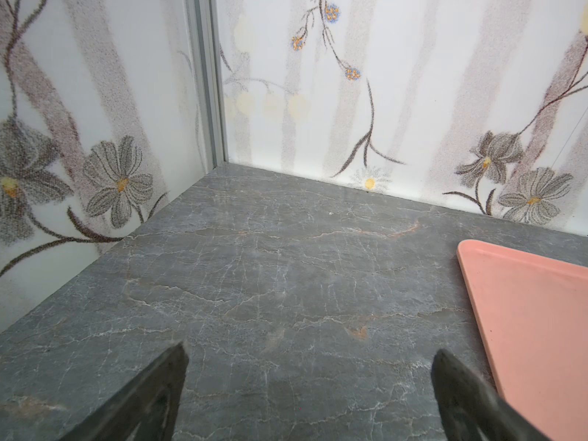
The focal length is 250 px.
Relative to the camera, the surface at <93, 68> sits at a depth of 282 mm.
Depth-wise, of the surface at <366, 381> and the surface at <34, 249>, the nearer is the surface at <366, 381>.
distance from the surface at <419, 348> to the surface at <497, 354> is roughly 70 mm
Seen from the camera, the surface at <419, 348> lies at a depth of 215 mm.
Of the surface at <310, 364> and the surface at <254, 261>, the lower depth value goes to the surface at <310, 364>.
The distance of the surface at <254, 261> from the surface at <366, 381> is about 159 mm.
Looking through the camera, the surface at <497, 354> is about 209 mm away.
